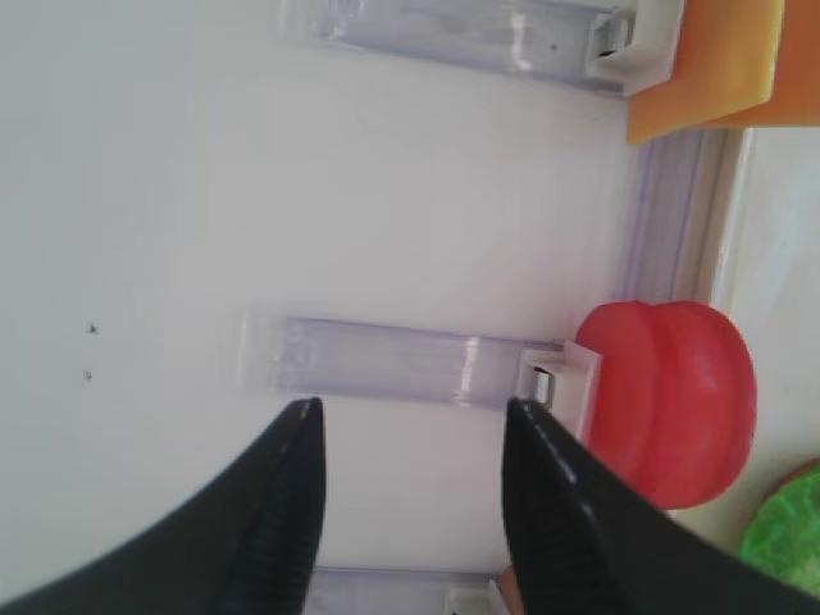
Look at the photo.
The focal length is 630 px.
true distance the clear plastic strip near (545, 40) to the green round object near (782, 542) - 25.8cm.
